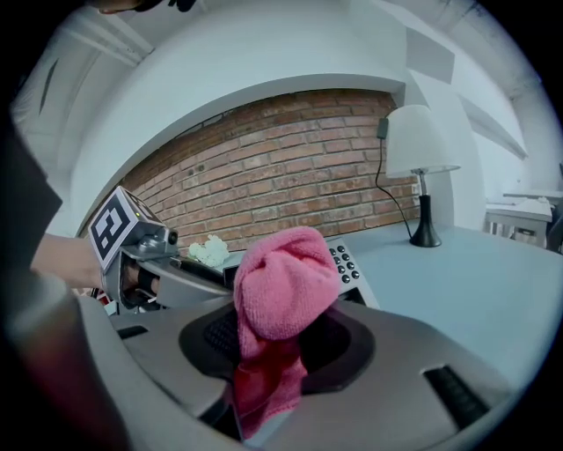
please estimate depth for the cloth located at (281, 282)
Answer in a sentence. The distance from the camera to the cloth located at (281, 282) is 6.9 cm.
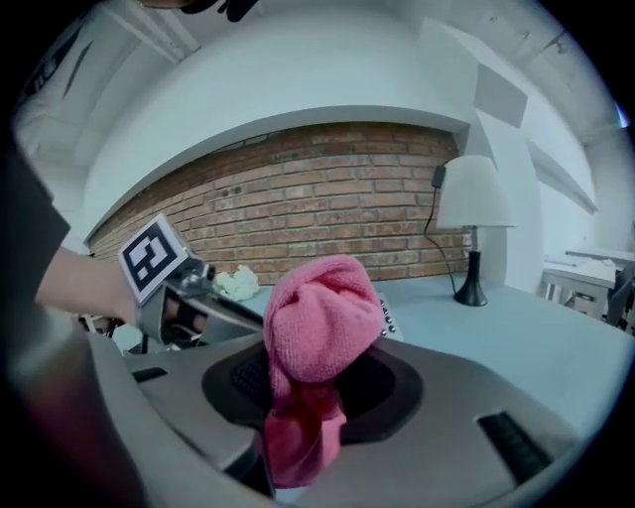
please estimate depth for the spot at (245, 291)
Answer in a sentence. The distance from the camera to the spot at (245, 291) is 45.4 cm.
